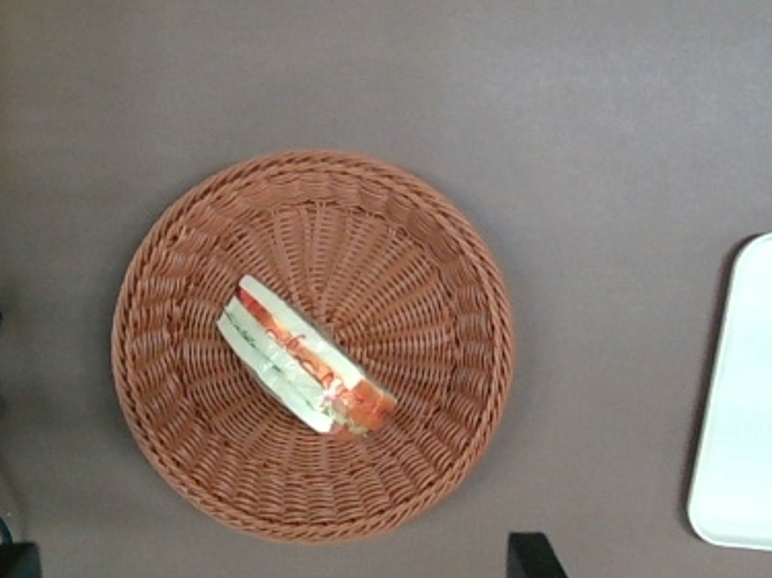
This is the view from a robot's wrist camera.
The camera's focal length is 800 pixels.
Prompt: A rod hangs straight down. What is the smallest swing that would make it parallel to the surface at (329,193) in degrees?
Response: 39 degrees.

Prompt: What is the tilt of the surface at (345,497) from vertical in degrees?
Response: 43 degrees.

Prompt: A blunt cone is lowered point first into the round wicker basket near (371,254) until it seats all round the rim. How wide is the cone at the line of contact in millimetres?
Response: 276 mm.

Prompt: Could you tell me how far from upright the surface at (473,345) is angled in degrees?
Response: 40 degrees.

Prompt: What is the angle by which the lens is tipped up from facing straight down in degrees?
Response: 9 degrees.

